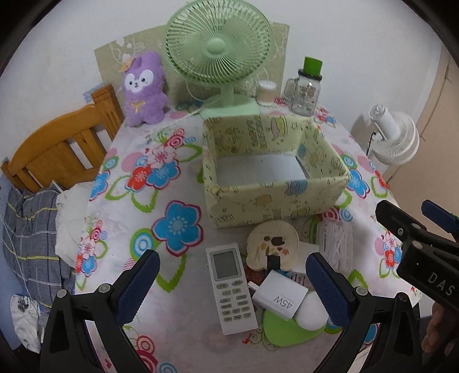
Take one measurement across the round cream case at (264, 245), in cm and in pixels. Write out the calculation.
Real size ≈ 7.3 cm
Endpoints: (246, 245), (298, 245)
Size in pixels = 298 - 246 = 52 px
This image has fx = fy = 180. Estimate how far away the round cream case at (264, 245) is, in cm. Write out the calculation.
Distance from the camera = focal length · real size / size in pixels = 180 · 7.3 / 52 = 25.3 cm
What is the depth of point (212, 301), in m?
0.21
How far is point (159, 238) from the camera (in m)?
0.26
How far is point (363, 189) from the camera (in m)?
0.31
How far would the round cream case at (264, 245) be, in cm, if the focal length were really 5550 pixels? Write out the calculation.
Distance from the camera = focal length · real size / size in pixels = 5550 · 7.3 / 52 = 779.1 cm
